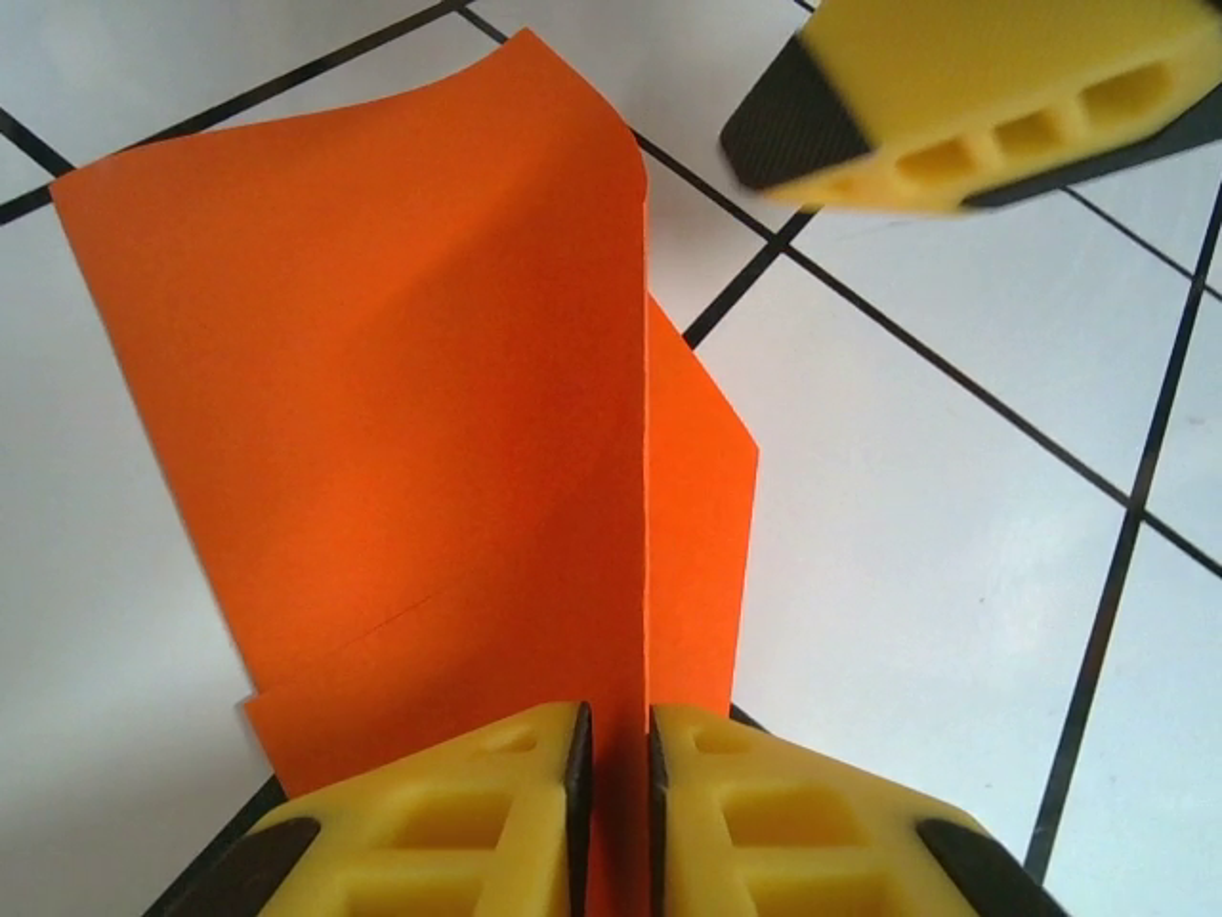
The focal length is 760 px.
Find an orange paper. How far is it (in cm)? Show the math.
Position in the image: (461, 476)
Edge pixels: (218, 595), (725, 403)
Apparent size = sqrt((725 - 218)^2 + (595 - 403)^2) = 542 px
Physical size ≈ 9.4 cm
Distance = focal length * physical size / apparent size = 760 * 9.4 / 542 = 13.2 cm
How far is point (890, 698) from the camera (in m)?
0.13
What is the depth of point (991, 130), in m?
0.10
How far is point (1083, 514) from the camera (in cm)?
16.3
